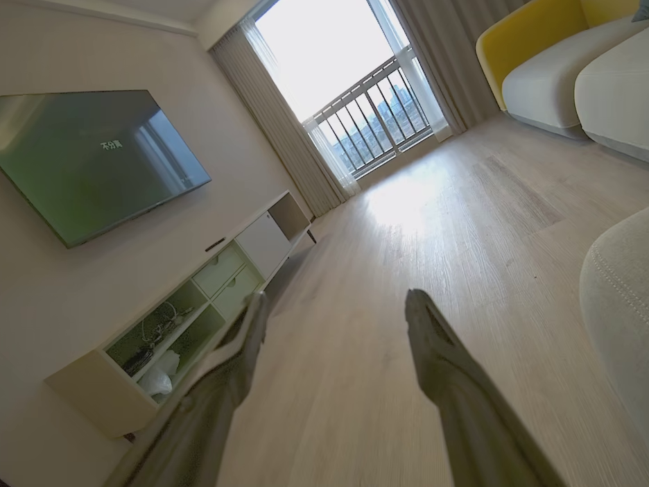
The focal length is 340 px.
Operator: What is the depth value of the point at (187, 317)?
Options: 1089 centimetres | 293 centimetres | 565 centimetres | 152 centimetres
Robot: 152 centimetres
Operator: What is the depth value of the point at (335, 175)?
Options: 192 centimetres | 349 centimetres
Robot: 349 centimetres
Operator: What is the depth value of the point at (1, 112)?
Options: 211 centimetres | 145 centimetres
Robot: 145 centimetres
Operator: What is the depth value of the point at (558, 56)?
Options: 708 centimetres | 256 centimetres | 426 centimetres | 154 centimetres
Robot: 154 centimetres
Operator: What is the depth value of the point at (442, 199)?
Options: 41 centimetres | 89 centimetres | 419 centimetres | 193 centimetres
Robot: 193 centimetres
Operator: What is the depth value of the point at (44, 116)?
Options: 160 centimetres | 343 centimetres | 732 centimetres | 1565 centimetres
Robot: 160 centimetres
